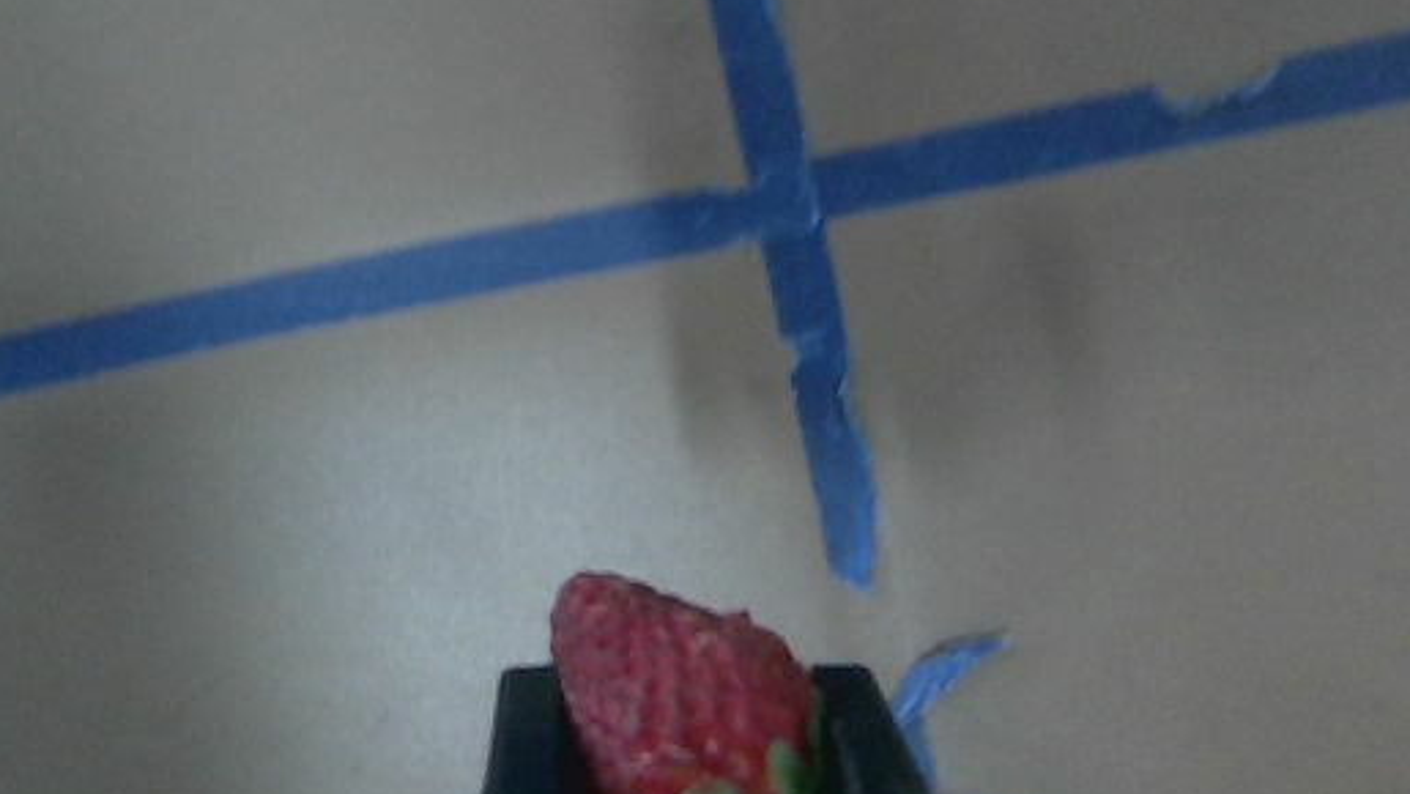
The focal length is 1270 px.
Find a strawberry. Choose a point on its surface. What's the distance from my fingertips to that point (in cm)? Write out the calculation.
Where the fingertips would meet: at (686, 746), depth ~ 16.0 cm
Strawberry: at (691, 702), depth ~ 13.1 cm
Forward = object depth - fingertip depth = 13.1 - 16.0 = -2.9 cm
Right of the fingertips ~ -0.2 cm
Down from the fingertips ~ -1.5 cm
Straight-line distance = sqrt(forward**2 + right**2 + down**2) = sqrt((-2.9)**2 + (-0.2)**2 + (-1.5)**2) = 3.3 cm
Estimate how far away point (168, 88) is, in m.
0.198
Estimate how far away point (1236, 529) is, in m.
0.189
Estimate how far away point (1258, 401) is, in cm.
18.5
